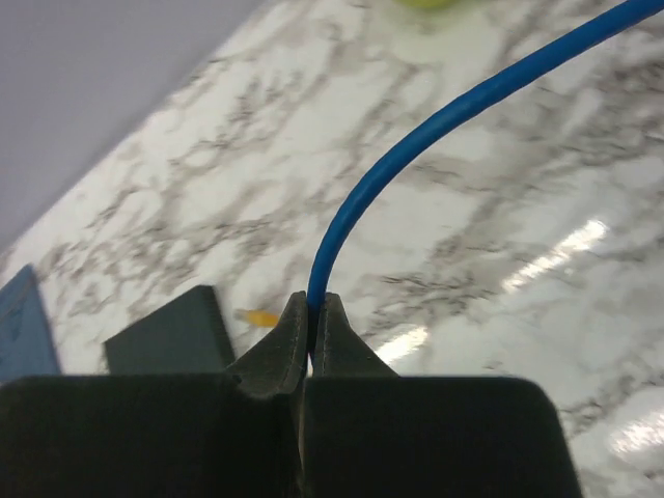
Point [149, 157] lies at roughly 0.512 m from the camera.
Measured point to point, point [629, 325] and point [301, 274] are 0.266 m apart.
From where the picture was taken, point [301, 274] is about 0.397 m away.
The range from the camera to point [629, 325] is 0.281 m.
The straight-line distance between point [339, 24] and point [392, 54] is 0.074 m.
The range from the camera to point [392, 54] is 0.386 m.
